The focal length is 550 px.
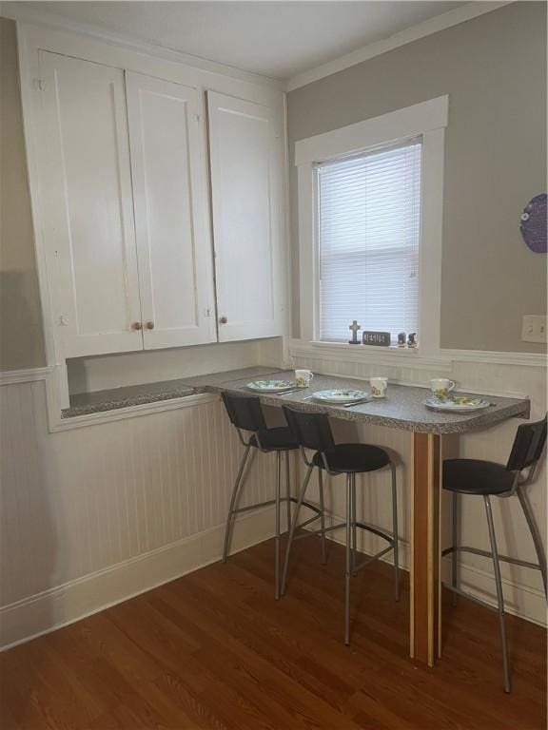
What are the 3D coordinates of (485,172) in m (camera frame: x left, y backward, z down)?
(-0.89, -2.32, -0.81)

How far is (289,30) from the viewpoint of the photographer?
8.05 feet

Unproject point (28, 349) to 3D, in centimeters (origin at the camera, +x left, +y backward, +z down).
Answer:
(101, -227, -6)

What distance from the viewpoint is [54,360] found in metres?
2.36

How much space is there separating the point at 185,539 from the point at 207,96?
2.25m

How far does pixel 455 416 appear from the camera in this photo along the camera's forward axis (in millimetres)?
2066

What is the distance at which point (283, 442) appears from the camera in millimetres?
2674

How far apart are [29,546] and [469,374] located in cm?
203

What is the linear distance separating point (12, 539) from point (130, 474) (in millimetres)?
561

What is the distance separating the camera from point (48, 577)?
2.39 meters

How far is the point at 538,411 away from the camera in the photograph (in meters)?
2.24

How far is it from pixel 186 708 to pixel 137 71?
2633mm

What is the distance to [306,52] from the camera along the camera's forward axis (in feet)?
8.86

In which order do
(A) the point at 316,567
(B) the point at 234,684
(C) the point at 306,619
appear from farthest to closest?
(A) the point at 316,567, (C) the point at 306,619, (B) the point at 234,684

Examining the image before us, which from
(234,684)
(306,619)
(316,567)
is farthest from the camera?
(316,567)

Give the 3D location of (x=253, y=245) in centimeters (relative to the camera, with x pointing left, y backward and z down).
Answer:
(11, -306, -66)

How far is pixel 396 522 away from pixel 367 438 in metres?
0.52

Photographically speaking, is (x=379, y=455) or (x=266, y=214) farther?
(x=266, y=214)

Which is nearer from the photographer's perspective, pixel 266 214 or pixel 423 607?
pixel 423 607

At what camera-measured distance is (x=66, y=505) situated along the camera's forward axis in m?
2.42

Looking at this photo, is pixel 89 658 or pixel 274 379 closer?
pixel 89 658

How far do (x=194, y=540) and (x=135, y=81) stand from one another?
2.24m

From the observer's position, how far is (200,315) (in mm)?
2879
